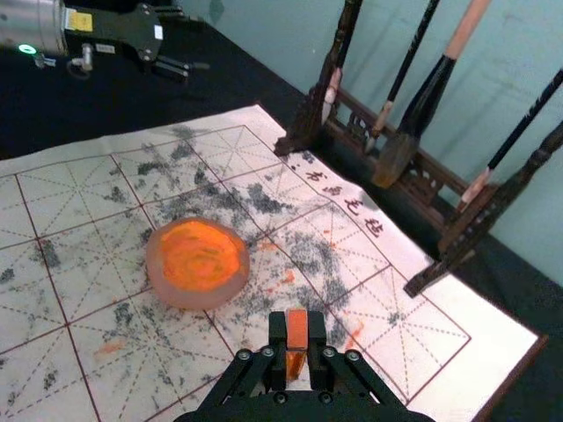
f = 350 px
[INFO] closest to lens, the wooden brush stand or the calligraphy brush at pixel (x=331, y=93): the wooden brush stand
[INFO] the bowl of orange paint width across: 9.2 cm
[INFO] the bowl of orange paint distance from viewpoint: 31.9 cm
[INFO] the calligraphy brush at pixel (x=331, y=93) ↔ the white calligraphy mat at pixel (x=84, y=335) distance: 35.3 cm
